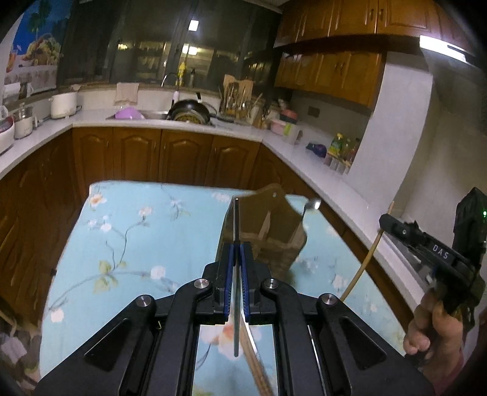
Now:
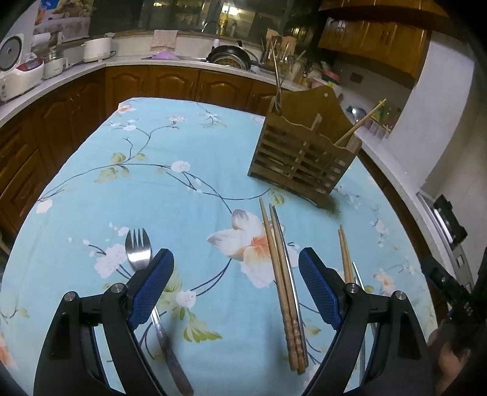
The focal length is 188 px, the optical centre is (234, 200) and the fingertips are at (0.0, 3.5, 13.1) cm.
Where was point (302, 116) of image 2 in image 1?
[254, 220]
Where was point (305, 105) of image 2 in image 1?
[256, 208]
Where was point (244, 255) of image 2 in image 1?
[219, 340]
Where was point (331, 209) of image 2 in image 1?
[288, 282]
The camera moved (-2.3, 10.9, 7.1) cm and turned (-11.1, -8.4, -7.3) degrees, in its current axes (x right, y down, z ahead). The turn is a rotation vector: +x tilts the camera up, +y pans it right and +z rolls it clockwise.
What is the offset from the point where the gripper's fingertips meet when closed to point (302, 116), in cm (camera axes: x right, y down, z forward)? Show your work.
In image 1: (254, 220)
Lens distortion: too large to triangulate
Estimated depth ≈ 27.8 cm
Right of the camera ≈ 11.3 cm
Down from the camera ≈ -14.0 cm
Offset = (right, down, depth) - fingertips = (11.3, -14.0, 27.8) - (0.0, 3.5, 13.1) = (11.3, -17.5, 14.7) cm
Would the fingertips close on that exact spot? no
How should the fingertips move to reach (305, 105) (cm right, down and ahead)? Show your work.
In image 1: (256, 208)
Lens distortion: too large to triangulate
Estimated depth ≈ 26.5 cm
Right of the camera ≈ 11.7 cm
Down from the camera ≈ -15.5 cm
Offset = (right, down, depth) - fingertips = (11.7, -15.5, 26.5) - (0.0, 3.5, 13.1) = (11.7, -19.0, 13.4) cm
Would the fingertips close on that exact spot? no
